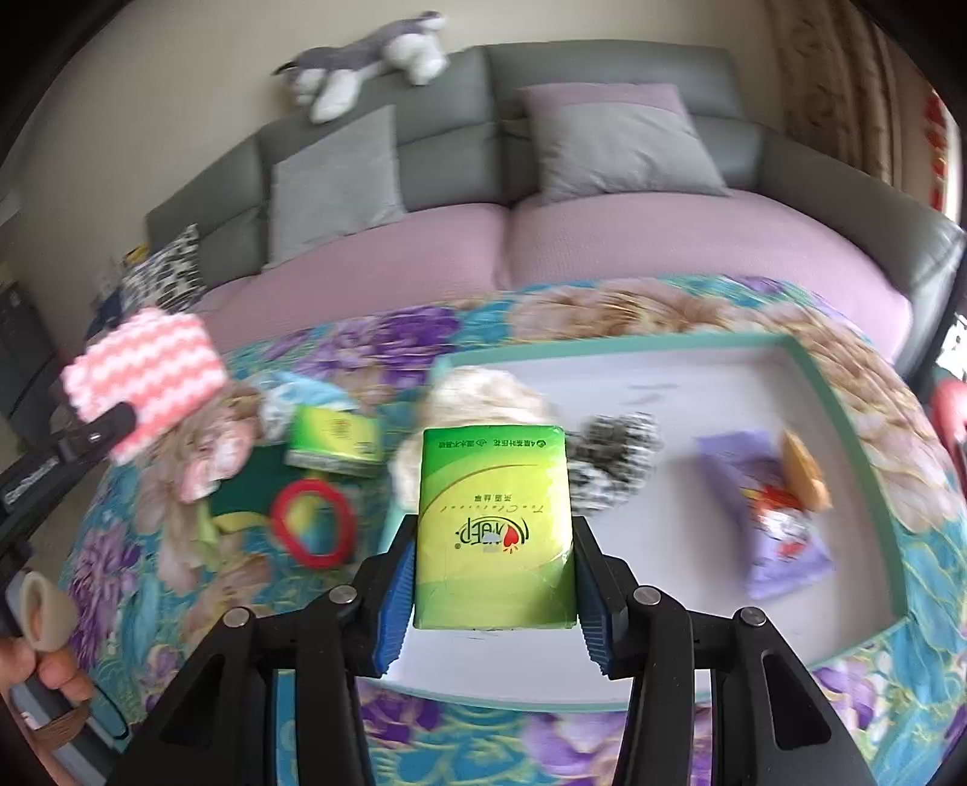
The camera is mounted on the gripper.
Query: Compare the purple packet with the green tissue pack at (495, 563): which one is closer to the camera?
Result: green tissue pack
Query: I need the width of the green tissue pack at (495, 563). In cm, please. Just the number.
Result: 4.4
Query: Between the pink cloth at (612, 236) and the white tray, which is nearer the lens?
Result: white tray
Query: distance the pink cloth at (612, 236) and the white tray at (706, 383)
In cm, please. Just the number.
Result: 33.6
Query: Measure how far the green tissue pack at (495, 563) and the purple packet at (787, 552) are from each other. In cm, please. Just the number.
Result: 15.9
